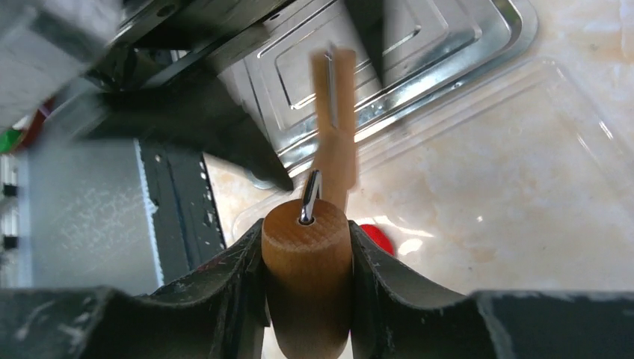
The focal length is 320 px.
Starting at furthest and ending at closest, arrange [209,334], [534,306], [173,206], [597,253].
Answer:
[173,206] > [597,253] > [209,334] > [534,306]

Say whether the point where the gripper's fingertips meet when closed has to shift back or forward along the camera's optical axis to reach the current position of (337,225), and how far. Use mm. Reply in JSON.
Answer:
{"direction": "back", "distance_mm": 43}

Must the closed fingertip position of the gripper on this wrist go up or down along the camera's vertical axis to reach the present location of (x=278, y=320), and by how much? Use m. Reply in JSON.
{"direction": "down", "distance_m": 0.028}

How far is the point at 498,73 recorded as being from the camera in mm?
309

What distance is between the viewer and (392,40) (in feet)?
1.197

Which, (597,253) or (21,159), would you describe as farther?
(21,159)

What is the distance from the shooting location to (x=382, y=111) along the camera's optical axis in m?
0.357

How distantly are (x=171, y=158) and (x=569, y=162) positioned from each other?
1.622ft

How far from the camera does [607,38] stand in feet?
0.899

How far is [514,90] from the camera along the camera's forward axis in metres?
0.301

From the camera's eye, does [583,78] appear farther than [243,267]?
Yes

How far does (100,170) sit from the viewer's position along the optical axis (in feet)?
1.894

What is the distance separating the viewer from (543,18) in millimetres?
299

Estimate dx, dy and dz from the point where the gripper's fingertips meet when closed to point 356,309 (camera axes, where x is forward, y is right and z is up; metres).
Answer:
(-0.045, 0.017, -0.021)

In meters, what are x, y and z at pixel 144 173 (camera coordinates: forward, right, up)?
(0.518, -0.278, 0.013)

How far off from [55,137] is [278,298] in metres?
0.790

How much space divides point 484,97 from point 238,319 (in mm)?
319

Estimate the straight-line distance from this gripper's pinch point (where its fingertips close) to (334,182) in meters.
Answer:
0.024

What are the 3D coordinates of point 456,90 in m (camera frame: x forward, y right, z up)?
(0.324, 0.140, 0.092)

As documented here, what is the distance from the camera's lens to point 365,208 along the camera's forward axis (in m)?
0.348

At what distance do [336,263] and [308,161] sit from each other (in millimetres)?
289

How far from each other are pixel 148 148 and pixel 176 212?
0.133 meters

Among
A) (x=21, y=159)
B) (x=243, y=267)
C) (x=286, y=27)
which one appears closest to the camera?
(x=243, y=267)

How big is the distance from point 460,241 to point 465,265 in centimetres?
2.3

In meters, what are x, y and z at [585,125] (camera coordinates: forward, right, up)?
(0.271, 0.228, 0.048)

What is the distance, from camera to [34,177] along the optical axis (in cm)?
68.1

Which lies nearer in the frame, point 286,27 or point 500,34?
point 500,34
